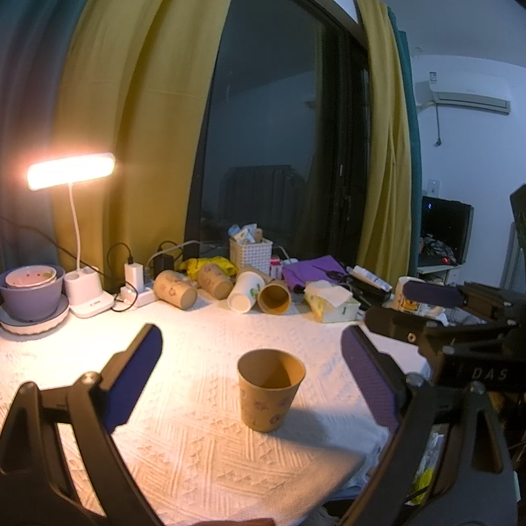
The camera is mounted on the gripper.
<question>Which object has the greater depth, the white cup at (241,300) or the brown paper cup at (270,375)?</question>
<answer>white cup</answer>
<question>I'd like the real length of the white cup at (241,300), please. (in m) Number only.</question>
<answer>0.10</answer>
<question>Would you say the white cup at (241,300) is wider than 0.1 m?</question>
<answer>no</answer>
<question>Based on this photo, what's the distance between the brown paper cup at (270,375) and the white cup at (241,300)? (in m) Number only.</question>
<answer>0.25</answer>
